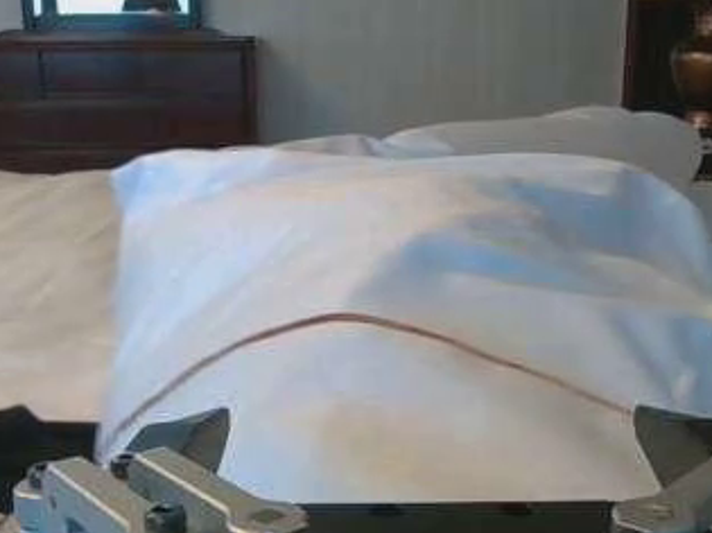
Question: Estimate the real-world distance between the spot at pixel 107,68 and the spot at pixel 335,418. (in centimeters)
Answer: Roughly 316.0cm in a straight line.

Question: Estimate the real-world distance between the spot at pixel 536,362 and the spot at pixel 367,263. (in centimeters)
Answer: Roughly 8.4cm in a straight line.

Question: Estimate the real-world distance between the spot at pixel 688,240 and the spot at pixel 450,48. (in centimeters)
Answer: Roughly 332.0cm in a straight line.

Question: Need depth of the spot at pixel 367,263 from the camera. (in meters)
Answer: About 0.359m.

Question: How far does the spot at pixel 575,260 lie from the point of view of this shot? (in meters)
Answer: 0.422m from the camera.

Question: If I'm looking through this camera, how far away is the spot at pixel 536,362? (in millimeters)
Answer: It's 308mm away.

